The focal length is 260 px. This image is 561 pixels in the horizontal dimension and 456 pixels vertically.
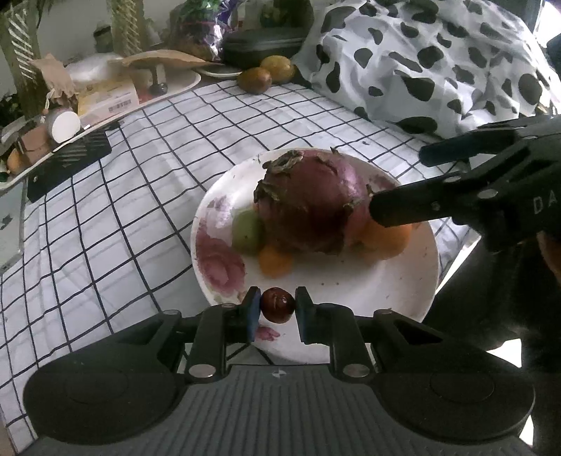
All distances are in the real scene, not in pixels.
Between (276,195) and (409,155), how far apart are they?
256mm

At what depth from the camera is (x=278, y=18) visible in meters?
0.491

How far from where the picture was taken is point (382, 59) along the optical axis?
1.219 feet

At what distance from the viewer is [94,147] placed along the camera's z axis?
0.935 ft

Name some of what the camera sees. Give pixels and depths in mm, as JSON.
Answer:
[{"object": "large purple dragon fruit", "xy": [311, 207], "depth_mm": 148}, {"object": "black slab", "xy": [66, 164], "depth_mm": 261}, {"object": "small dark red fruit", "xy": [276, 304], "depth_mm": 134}, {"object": "cow-spotted cloth", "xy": [438, 63], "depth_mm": 378}, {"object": "white flowered plate", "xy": [385, 287], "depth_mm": 196}, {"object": "green fruit", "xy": [247, 230], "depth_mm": 195}]

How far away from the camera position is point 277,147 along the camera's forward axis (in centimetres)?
30.0

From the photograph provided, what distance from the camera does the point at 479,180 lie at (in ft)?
0.241

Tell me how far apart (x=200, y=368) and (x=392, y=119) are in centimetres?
40.9

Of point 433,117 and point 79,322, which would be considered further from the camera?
point 433,117

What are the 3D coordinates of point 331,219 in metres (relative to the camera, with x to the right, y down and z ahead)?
(0.030, -0.008, 0.149)

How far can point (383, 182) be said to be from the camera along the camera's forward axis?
24.0 cm

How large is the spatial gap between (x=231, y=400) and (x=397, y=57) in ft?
1.802

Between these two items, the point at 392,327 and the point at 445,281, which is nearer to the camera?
the point at 392,327

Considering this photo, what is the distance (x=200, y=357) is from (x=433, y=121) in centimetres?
40.4

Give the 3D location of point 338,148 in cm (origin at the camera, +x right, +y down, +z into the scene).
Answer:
(7.4, -10.4, 30.4)

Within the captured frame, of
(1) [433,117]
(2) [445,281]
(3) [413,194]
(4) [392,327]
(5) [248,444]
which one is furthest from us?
(1) [433,117]

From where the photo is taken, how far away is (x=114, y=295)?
18.2cm

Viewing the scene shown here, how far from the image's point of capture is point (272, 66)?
1.248 feet
